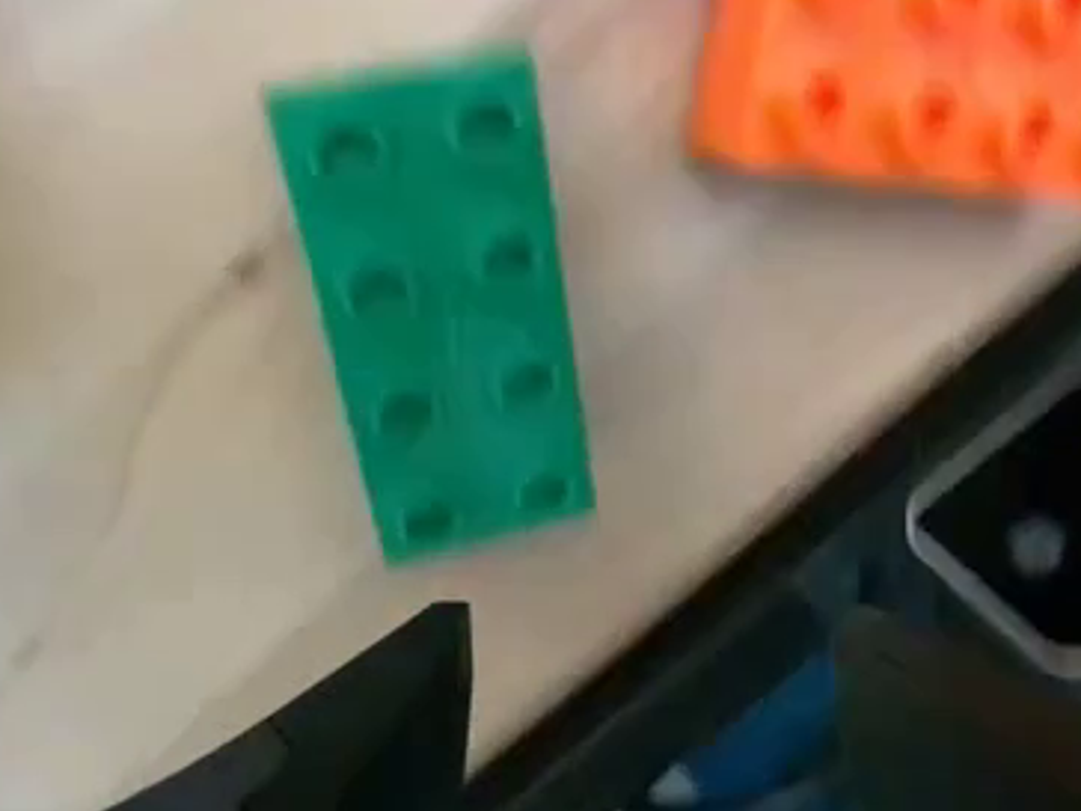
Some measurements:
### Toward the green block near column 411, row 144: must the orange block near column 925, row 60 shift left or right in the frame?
Left.

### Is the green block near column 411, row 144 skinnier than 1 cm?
No.

